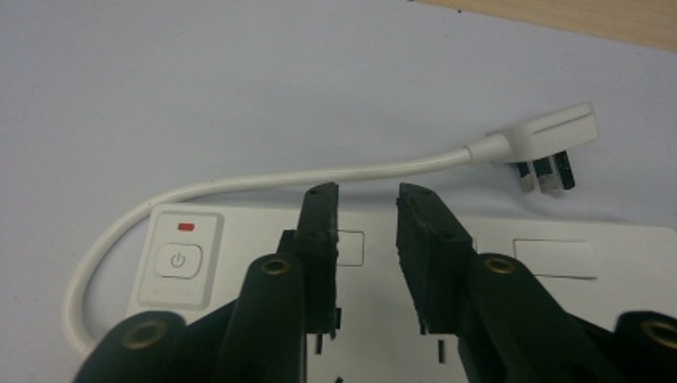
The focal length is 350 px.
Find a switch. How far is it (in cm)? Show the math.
Position in the image: (179, 257)
Edges: (157, 261), (200, 261)
Apparent size = 200 - 157 = 43 px
Real size ~ 1.8 cm
Distance from the camera = focal length * real size / apparent size = 350 * 1.8 / 43 = 14.7 cm
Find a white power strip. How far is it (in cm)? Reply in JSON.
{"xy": [605, 265], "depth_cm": 13.0}
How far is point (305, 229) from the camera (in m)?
0.079
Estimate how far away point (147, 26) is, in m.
0.222
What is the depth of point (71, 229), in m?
0.174
